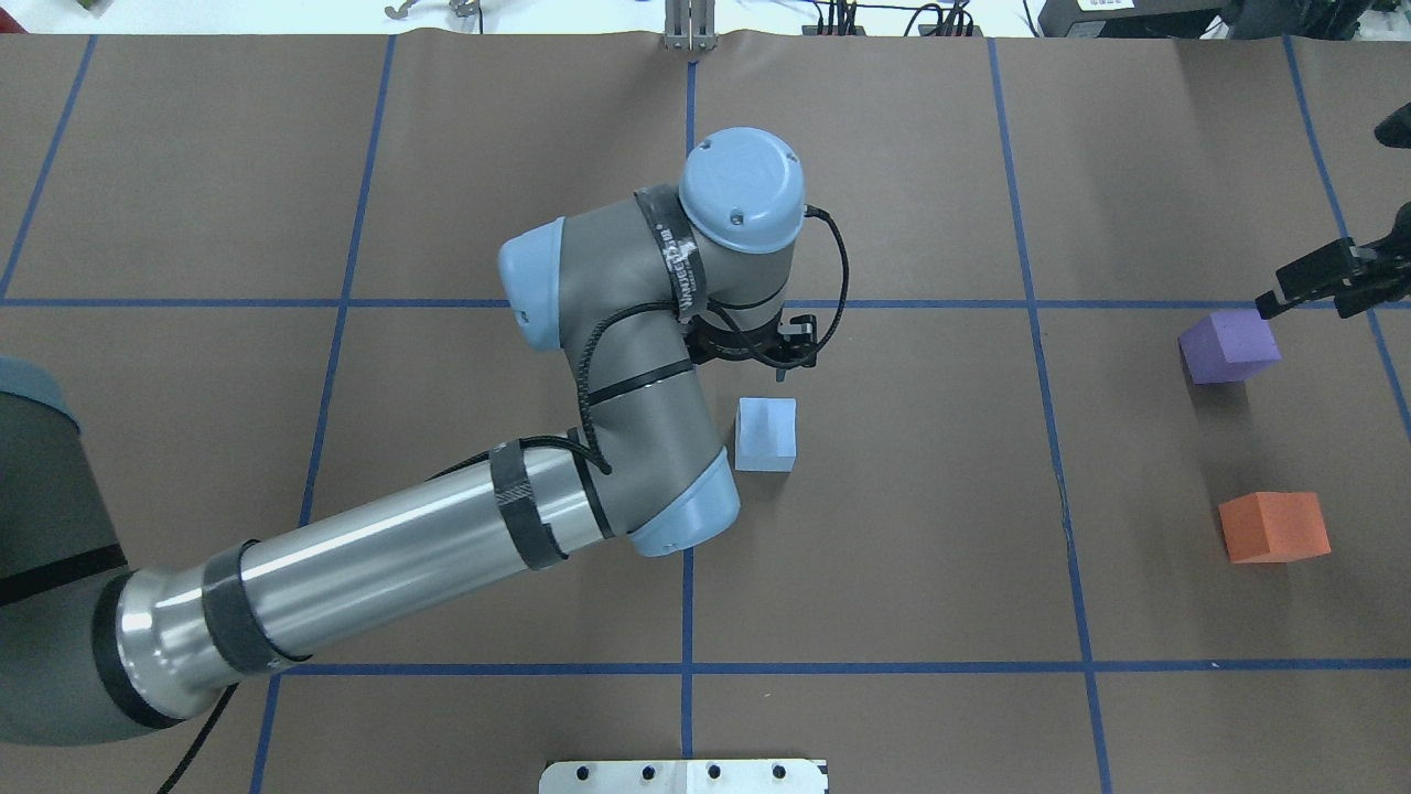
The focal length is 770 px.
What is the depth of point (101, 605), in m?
0.43
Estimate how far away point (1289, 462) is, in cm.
84.1
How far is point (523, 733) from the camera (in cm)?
73.5
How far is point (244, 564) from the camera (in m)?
0.45
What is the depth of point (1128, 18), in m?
1.13
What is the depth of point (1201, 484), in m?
0.83
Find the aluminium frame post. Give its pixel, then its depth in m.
(689, 25), 0.990 m
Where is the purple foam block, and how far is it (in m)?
(1223, 346), 0.822 m
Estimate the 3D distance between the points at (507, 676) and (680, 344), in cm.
44.4
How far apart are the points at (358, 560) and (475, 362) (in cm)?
44.5
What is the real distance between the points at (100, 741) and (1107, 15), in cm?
137.2
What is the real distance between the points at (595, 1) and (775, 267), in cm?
89.5
